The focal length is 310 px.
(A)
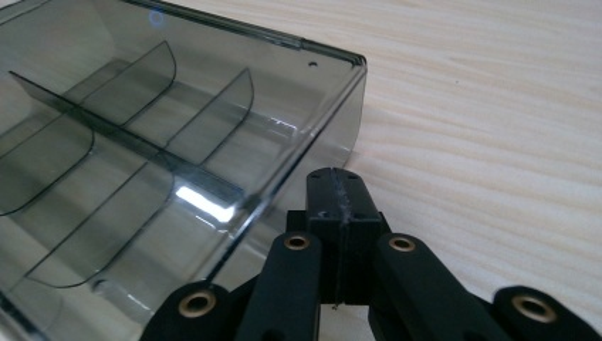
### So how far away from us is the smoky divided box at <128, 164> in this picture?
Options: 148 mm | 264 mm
148 mm

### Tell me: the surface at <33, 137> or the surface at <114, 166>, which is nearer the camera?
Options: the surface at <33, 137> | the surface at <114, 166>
the surface at <114, 166>

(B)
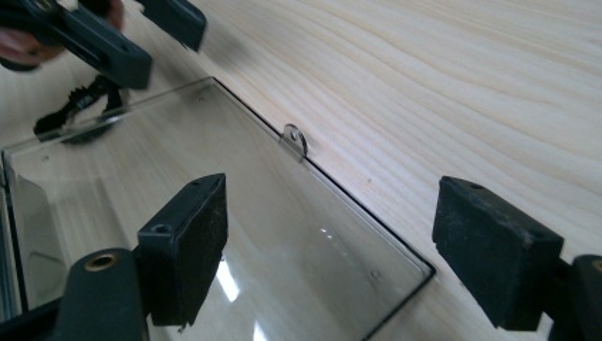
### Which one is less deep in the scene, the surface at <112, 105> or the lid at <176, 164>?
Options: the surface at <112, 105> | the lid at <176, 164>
the lid at <176, 164>

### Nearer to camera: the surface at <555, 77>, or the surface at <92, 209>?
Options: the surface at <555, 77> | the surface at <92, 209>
the surface at <555, 77>

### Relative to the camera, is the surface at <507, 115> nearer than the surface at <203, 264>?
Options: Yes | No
No

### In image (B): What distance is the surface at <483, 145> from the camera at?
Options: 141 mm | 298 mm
141 mm

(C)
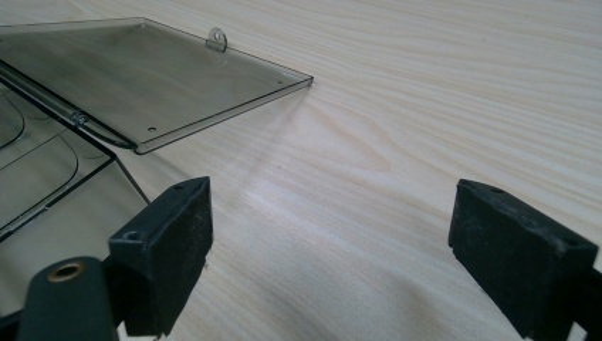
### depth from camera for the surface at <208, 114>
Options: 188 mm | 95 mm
188 mm

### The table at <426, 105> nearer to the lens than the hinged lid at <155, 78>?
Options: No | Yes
Yes

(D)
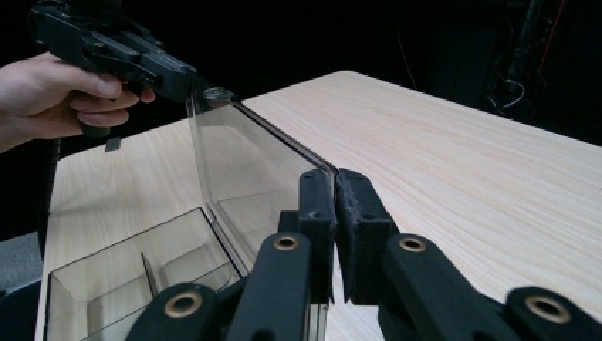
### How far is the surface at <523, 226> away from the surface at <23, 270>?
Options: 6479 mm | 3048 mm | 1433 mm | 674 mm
1433 mm

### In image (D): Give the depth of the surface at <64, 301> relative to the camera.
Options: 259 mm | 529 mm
259 mm

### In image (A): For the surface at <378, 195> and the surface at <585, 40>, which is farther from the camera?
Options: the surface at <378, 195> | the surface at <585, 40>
the surface at <585, 40>

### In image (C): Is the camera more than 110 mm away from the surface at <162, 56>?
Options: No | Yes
Yes

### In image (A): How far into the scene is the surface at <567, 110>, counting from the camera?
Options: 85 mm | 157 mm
157 mm

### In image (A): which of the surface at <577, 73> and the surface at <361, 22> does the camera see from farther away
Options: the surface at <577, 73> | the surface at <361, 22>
the surface at <361, 22>

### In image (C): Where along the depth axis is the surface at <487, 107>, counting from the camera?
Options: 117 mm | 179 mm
179 mm

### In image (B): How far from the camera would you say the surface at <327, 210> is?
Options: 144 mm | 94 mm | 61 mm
144 mm

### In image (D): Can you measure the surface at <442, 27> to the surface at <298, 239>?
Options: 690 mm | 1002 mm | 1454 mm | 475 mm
1454 mm

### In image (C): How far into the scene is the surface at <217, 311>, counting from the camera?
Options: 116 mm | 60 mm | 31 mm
116 mm

